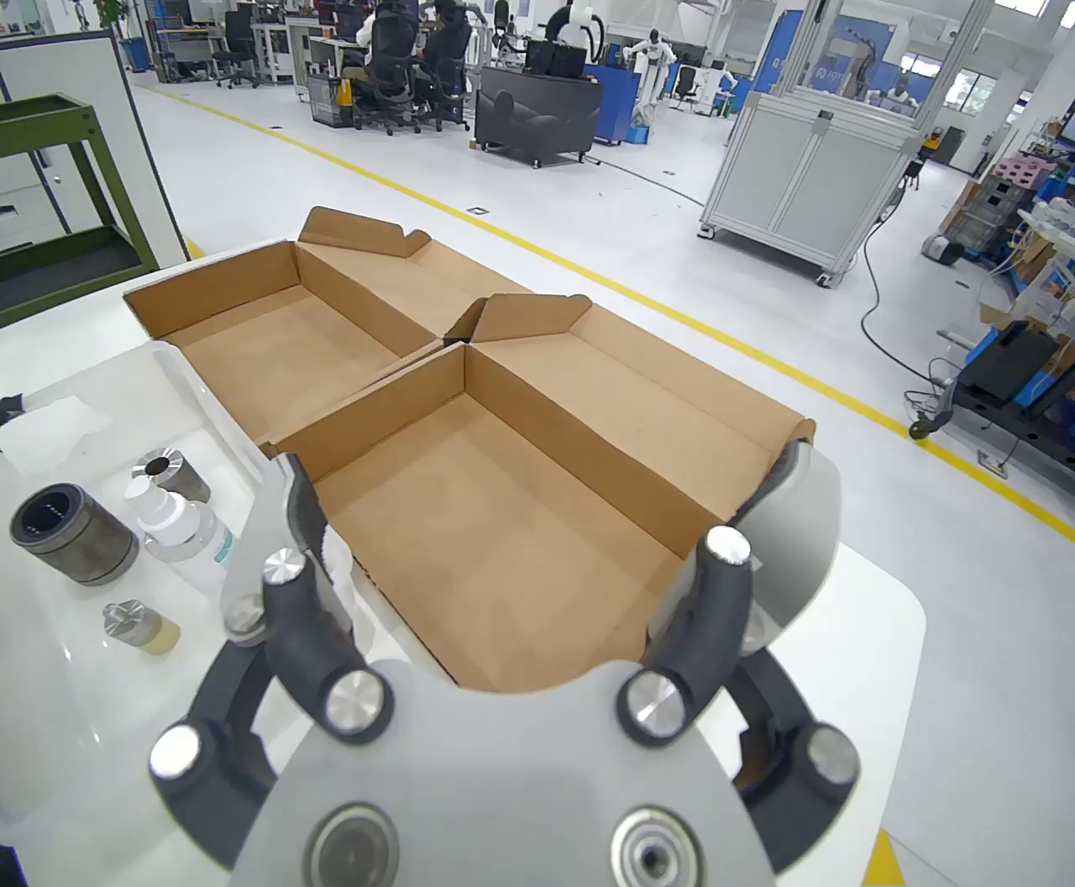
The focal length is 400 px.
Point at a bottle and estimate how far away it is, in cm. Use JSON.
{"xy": [188, 537], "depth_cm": 23.3}
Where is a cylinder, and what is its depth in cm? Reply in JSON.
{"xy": [165, 466], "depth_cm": 32.5}
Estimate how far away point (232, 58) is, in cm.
433.6
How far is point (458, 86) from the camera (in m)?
3.878
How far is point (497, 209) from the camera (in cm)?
263.8
